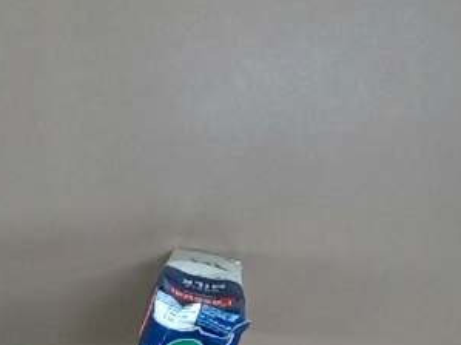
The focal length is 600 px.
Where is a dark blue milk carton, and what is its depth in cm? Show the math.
Position in the image: (195, 325)
Edge pixels: (151, 303), (242, 333)
Span in the image = sqrt((242 - 151)^2 + (333 - 303)^2) = 96 px
Real span: about 6.9 cm
Distance = focal length * real span / span in the image = 600 * 6.9 / 96 = 43.1 cm
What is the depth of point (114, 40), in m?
0.60
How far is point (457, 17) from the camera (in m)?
0.60
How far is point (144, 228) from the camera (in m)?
0.62
